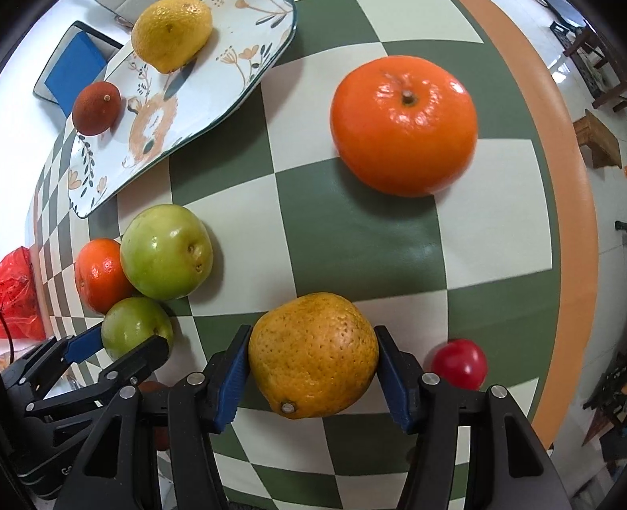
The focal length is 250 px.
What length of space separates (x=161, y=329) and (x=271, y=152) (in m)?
0.132

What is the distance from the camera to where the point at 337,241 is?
125 millimetres

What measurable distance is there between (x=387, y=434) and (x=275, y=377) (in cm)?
11.2

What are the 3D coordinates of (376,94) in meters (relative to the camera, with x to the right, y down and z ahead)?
(0.023, -0.058, 0.073)

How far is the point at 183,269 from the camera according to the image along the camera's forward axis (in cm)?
11.0

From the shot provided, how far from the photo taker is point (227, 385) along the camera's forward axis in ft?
0.226

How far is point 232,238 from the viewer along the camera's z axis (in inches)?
5.50

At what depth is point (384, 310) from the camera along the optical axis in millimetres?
122

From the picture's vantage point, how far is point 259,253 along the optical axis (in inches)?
5.37

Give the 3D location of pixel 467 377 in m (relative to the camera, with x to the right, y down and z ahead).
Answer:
(0.074, 0.058, 0.090)

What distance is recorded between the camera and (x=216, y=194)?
0.461 ft

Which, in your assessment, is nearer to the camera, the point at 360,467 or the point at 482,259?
the point at 482,259

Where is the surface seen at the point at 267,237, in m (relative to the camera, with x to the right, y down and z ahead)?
(-0.026, -0.010, 0.134)

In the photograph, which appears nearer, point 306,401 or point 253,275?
point 306,401

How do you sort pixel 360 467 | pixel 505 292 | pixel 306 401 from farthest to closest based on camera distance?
1. pixel 360 467
2. pixel 505 292
3. pixel 306 401

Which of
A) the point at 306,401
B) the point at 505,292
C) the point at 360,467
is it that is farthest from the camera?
the point at 360,467

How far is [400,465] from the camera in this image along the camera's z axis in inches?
4.97

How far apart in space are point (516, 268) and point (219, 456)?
295mm

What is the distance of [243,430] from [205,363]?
0.216 ft

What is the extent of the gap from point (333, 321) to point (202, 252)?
0.258 feet

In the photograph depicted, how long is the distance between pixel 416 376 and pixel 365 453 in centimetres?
11.9

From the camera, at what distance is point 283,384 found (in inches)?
2.93

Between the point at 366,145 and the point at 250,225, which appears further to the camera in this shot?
the point at 250,225
